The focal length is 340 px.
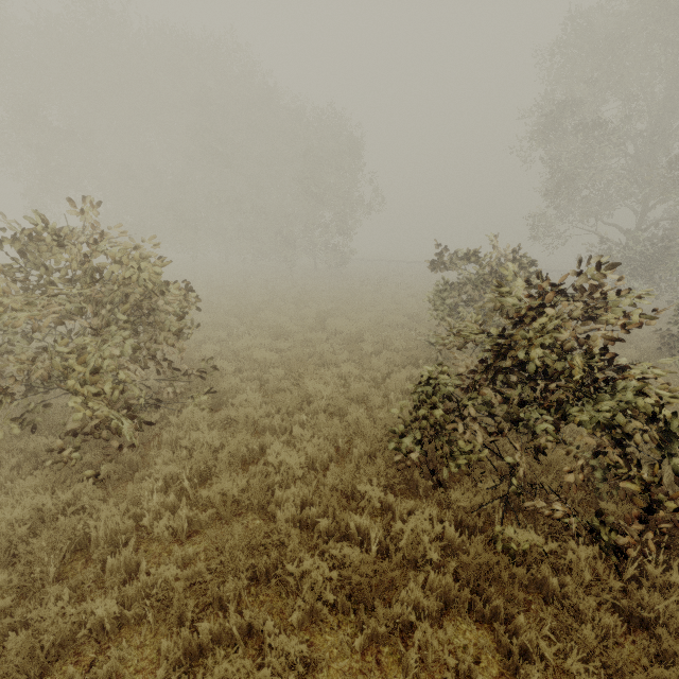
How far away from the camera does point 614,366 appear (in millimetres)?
4027

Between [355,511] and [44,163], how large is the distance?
2869 cm

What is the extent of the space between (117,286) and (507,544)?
6.38 meters

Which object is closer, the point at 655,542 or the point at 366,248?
the point at 655,542

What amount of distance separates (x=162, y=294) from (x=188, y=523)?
145 inches

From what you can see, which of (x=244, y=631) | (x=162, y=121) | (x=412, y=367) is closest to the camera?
(x=244, y=631)

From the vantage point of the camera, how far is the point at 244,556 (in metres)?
3.68

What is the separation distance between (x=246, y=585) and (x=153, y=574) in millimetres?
1118

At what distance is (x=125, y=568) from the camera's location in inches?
147

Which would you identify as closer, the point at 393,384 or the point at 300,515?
the point at 300,515

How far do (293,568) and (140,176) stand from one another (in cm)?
3220

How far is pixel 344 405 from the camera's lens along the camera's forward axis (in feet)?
22.8

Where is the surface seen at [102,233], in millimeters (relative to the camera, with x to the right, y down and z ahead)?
(-3675, -1636, 5262)

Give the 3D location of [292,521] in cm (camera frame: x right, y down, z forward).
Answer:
(-61, 236, 439)

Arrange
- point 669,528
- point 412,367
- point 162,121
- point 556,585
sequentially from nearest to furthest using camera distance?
point 556,585
point 669,528
point 412,367
point 162,121

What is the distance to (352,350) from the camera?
34.3 feet

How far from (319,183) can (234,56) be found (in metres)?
11.7

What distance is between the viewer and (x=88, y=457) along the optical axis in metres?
5.19

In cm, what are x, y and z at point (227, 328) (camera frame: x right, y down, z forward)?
(-389, -39, 1180)

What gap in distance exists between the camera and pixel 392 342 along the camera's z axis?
35.9 ft

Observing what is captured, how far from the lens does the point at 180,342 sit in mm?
7598

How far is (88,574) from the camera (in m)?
3.68

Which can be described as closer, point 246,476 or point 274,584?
point 274,584
